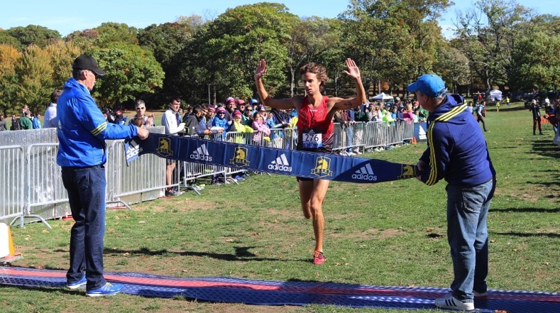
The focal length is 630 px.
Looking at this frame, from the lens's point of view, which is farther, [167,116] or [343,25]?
[343,25]

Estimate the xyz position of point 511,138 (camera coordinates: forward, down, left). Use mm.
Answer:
(30562, -856, -11166)

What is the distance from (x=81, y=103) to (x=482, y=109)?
35910 mm

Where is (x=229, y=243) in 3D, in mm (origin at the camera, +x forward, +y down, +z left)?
(9336, 1276, 743)

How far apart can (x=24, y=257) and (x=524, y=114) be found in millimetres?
59311

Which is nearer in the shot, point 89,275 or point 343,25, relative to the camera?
point 89,275

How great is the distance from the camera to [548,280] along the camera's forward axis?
671cm

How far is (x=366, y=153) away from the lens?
1016 inches

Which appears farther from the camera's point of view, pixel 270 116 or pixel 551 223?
pixel 270 116

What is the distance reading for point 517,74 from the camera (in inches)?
3027

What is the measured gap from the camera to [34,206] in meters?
11.0

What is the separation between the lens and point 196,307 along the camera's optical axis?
588 centimetres

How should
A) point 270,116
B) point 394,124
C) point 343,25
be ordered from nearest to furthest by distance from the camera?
point 270,116
point 394,124
point 343,25

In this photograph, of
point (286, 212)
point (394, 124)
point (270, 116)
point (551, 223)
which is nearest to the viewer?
point (551, 223)

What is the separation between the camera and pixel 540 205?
1179cm

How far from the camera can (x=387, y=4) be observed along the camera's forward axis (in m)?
79.8

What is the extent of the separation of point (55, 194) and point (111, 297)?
5674mm

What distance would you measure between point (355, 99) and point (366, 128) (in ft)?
60.9

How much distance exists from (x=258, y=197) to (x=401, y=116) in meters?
20.2

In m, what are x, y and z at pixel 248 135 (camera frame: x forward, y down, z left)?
(18.05, -0.61, 0.89)

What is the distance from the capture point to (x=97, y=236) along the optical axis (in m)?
6.36

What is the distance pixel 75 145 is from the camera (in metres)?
6.21

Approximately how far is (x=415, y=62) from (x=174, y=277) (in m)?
70.0
